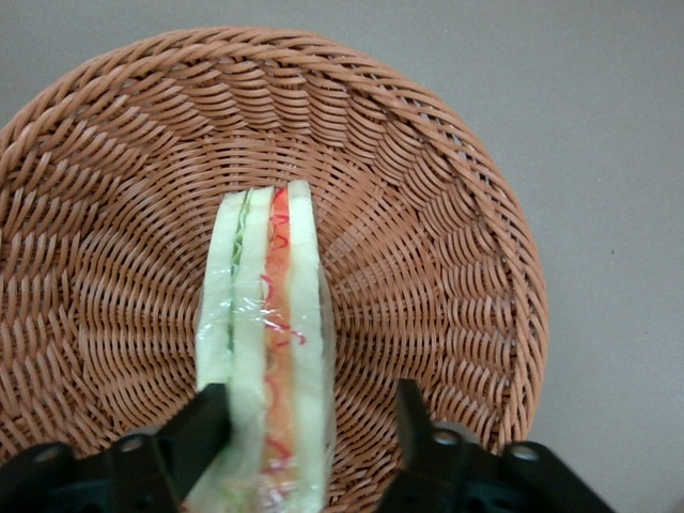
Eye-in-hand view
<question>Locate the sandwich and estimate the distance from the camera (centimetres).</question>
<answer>(268, 354), 16.0 cm</answer>
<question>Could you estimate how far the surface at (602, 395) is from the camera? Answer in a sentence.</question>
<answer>The depth is 26.5 cm.</answer>
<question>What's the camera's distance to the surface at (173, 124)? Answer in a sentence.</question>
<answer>I'd estimate 21.4 cm.</answer>
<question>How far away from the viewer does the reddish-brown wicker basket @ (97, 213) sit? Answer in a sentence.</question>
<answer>The reddish-brown wicker basket @ (97, 213) sits about 23.1 cm away.</answer>
